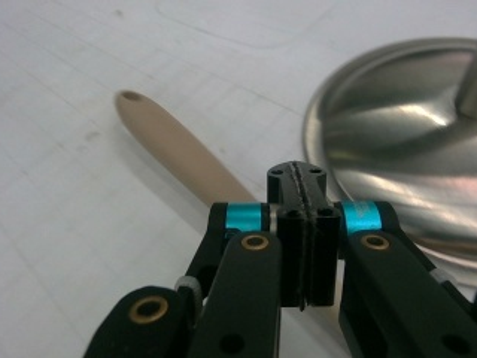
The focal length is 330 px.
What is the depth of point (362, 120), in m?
0.160
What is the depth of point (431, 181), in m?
0.134
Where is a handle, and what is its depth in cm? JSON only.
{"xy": [161, 133], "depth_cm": 16.4}
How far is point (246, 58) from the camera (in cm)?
20.9
